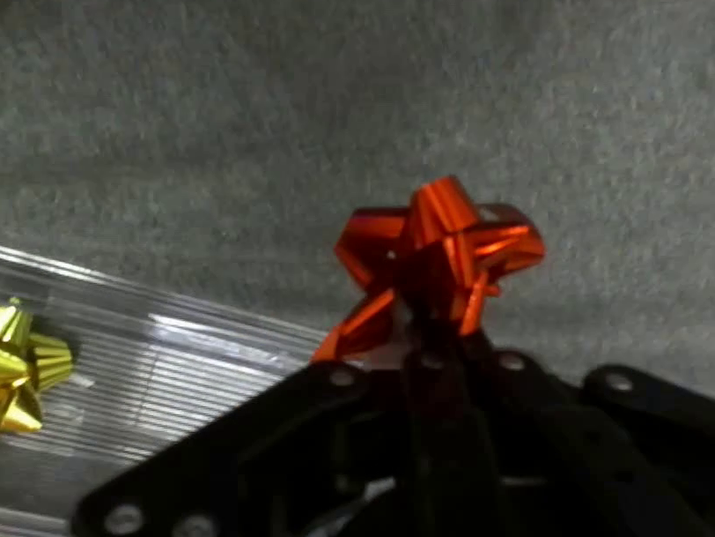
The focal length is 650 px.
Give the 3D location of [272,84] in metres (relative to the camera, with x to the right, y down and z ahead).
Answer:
(-0.029, -0.063, 0.220)

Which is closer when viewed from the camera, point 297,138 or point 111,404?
point 297,138

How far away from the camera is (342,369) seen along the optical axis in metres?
0.121

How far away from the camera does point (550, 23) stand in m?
0.228

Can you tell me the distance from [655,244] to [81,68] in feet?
0.746

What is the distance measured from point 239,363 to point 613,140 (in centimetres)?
16.8

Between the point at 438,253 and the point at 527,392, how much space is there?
3.7cm

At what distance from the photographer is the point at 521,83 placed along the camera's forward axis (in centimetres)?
23.4

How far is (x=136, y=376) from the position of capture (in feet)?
0.826

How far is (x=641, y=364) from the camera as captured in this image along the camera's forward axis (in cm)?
29.2

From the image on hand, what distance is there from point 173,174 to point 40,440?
0.124m

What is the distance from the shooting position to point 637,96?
0.799ft

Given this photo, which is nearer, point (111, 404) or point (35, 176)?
point (35, 176)

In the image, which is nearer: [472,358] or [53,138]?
[472,358]

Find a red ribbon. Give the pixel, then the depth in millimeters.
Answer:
(441,253), 141 millimeters

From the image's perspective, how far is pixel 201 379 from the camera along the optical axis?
10.12 inches

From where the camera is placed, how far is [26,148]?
0.213 metres

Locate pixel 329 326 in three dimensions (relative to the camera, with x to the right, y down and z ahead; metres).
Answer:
(-0.011, 0.023, 0.258)
